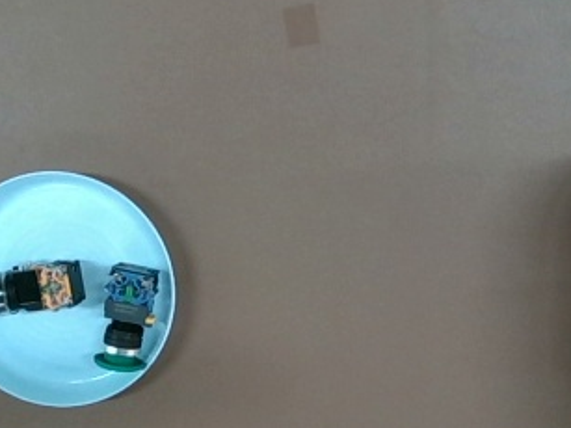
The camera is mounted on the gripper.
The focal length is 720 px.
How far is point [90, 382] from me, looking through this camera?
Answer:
22.2 inches
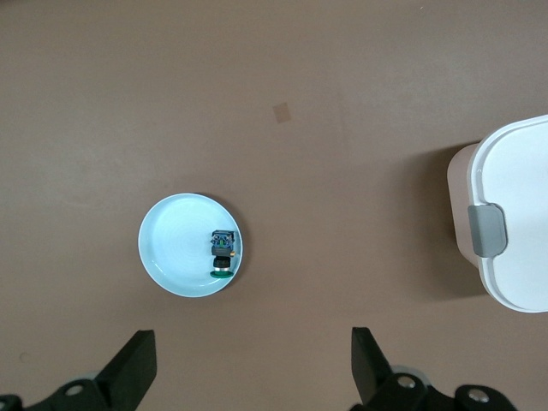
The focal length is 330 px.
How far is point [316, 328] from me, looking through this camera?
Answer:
23.4 inches
